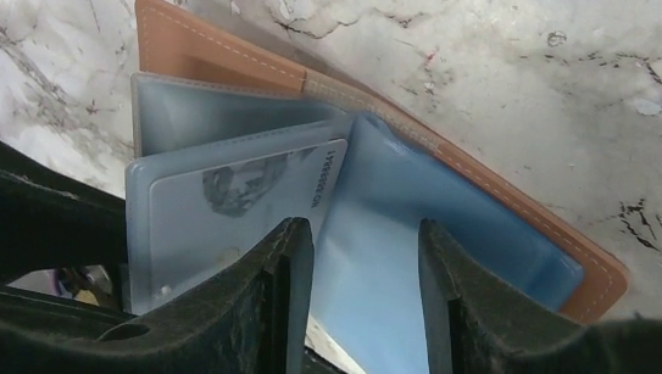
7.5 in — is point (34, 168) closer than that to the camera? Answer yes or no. yes
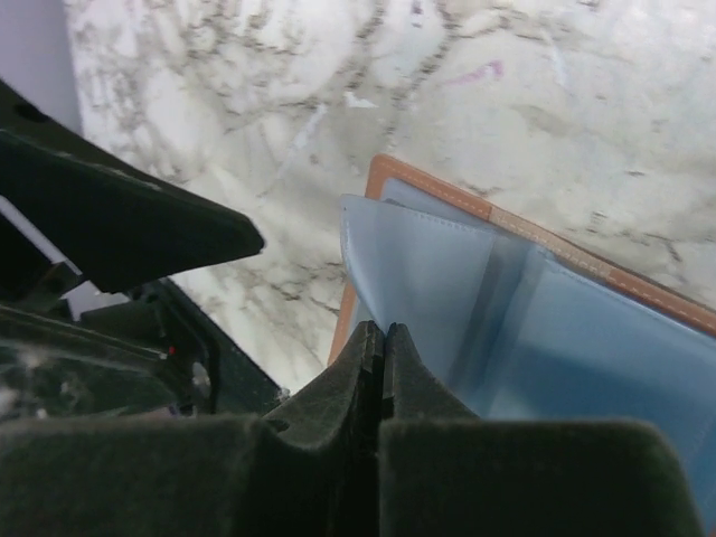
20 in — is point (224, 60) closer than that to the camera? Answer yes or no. yes
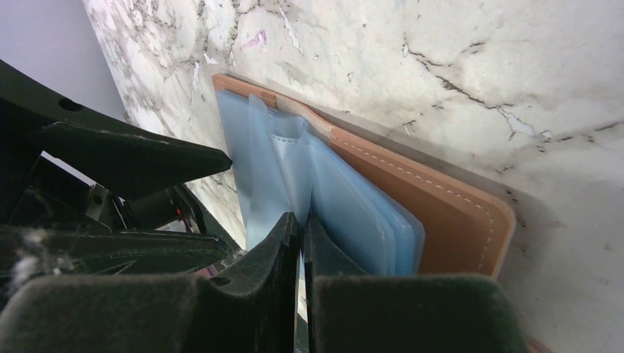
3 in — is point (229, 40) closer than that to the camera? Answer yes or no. no
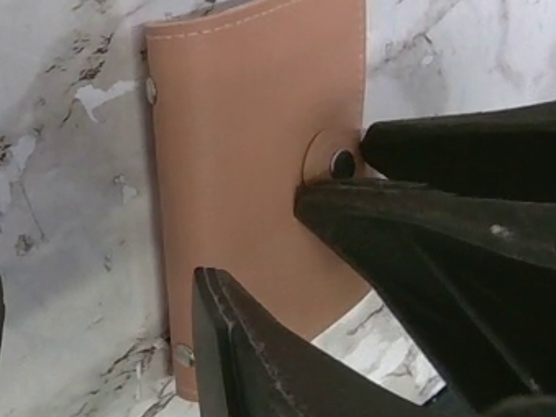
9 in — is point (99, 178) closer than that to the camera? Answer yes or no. yes
